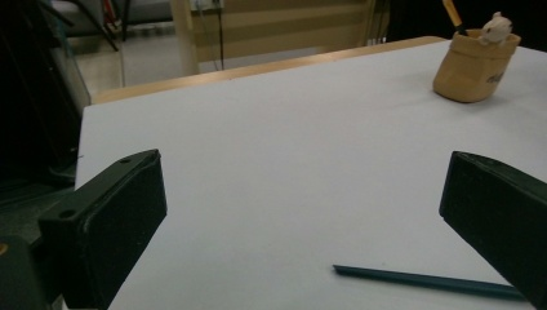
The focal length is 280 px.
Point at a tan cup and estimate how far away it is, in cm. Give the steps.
Location: (471, 70)
Edge pixels: (449, 52), (502, 76)
Size in the image = sqrt((502 - 449)**2 + (76 - 52)**2) = 58 px
Actual size ~ 7.1 cm
Distance = focal length * actual size / size in the image = 280 * 7.1 / 58 = 34.3 cm
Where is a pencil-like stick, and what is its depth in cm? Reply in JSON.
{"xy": [463, 32], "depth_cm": 35.1}
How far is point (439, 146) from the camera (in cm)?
28.9
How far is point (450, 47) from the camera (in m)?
0.362
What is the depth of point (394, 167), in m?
0.262
